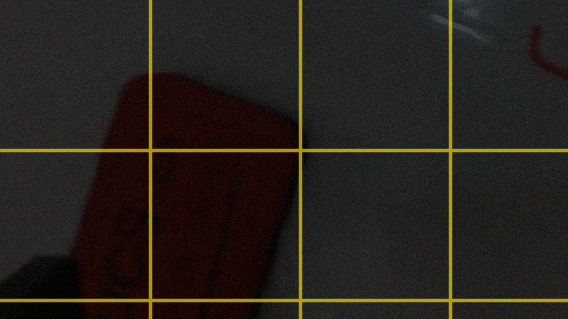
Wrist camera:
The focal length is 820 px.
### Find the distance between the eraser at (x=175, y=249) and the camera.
Approximately 25.4 cm.

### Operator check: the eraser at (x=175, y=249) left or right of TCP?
Left, judging by the image.

